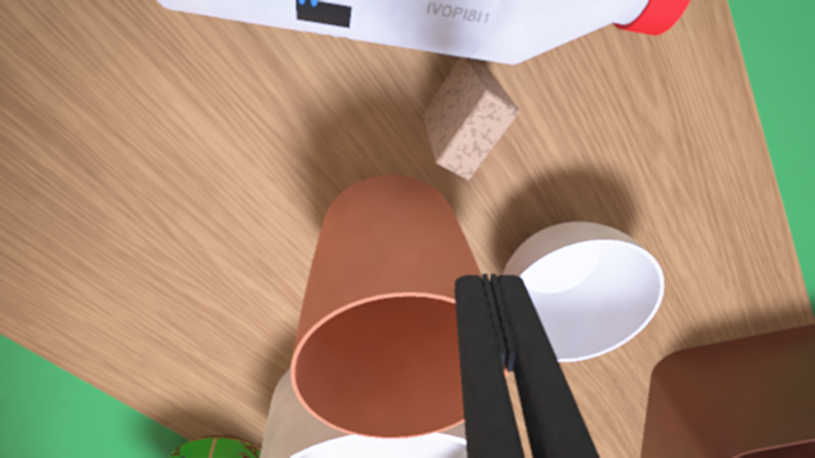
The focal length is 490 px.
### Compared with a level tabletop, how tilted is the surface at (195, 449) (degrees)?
90

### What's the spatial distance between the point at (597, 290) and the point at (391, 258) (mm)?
157

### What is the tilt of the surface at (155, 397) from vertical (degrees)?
90

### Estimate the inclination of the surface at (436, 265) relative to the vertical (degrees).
2

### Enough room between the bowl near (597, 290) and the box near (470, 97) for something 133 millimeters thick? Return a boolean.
false

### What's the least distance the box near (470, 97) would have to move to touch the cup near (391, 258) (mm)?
26

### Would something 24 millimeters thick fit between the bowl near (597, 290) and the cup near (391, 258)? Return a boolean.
false

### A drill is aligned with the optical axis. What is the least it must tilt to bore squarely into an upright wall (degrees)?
56

